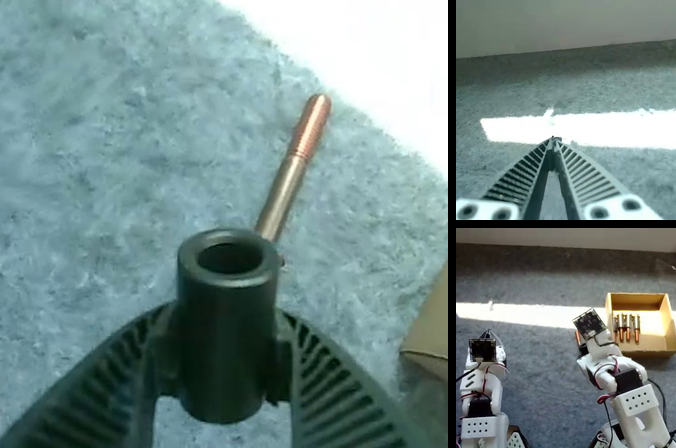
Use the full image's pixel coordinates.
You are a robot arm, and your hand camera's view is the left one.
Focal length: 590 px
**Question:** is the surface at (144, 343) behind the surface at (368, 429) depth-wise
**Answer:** yes

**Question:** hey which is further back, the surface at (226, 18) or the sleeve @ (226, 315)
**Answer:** the surface at (226, 18)

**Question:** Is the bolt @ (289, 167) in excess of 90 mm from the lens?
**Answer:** yes

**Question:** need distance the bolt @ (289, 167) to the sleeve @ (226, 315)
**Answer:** 118 mm

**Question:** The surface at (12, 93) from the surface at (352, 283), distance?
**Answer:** 144 mm

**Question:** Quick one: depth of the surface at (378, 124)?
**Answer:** 232 mm

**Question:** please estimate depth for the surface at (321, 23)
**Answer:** 237 mm

